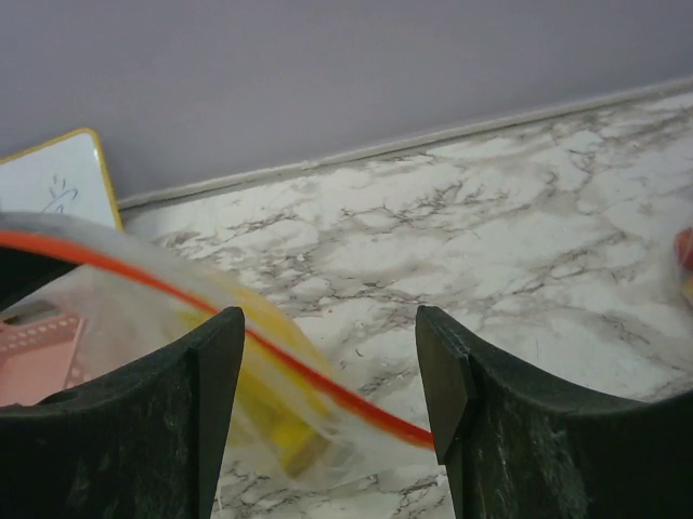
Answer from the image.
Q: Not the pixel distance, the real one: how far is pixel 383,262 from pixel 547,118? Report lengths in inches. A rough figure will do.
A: 11 in
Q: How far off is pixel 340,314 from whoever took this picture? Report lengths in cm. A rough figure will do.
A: 45 cm
